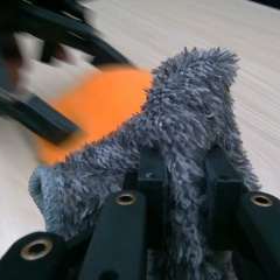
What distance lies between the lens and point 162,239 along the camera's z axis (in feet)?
0.246

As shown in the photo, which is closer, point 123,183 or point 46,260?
point 46,260

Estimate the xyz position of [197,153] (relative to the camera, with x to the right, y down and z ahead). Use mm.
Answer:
(19, 4, 83)

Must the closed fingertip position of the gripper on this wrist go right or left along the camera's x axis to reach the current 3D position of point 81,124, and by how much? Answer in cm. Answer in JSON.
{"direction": "left", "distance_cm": 5.1}

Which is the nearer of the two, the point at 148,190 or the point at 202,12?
the point at 148,190

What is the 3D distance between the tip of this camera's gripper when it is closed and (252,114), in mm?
195

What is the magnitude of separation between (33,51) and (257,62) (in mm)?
328

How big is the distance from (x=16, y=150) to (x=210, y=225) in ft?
0.748

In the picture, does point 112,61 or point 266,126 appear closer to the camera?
point 112,61

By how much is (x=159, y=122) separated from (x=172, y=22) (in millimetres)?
417

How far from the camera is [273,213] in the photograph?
0.199 feet

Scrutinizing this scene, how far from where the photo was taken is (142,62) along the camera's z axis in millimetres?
357

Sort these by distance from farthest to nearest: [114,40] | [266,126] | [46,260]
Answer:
[114,40] → [266,126] → [46,260]

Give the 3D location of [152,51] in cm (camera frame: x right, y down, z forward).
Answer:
(1.9, -13.1, 37.7)

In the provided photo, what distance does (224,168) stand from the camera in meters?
0.075

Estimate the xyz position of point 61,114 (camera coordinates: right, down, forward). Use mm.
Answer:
(-47, -15, 155)

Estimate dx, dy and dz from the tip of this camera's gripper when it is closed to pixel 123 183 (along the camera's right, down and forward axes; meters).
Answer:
(-0.021, 0.008, -0.025)

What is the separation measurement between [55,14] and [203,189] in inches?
7.00

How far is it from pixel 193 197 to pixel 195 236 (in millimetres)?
11

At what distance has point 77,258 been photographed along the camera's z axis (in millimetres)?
63

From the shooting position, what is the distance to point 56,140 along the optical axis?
0.155 meters

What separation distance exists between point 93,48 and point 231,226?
17.5 cm

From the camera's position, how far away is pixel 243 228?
2.43 inches

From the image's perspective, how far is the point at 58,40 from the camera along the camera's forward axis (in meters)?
0.200

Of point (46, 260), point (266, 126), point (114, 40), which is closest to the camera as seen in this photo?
point (46, 260)

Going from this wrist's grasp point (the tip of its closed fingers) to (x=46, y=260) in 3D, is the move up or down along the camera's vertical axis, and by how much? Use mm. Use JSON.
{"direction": "down", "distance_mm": 18}

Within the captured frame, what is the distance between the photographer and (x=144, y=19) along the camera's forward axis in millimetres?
461
